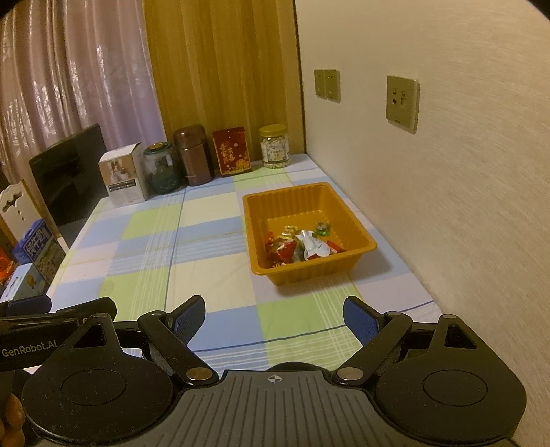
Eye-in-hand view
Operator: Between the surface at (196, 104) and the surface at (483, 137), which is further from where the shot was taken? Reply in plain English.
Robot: Comparing the surface at (196, 104) and the surface at (483, 137), the more distant object is the surface at (196, 104).
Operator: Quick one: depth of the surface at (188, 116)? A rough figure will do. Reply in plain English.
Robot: The z-distance from the camera to the surface at (188, 116) is 0.79 m.
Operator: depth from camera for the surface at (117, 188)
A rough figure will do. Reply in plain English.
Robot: The picture puts the surface at (117, 188) at a depth of 0.75 m.
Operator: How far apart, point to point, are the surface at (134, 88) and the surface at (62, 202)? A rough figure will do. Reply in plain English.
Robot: As the crow flies, the surface at (134, 88) to the surface at (62, 202) is 0.91 m.
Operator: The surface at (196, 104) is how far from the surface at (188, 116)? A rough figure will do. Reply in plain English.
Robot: The vector from the surface at (188, 116) to the surface at (196, 104) has a length of 0.05 m.
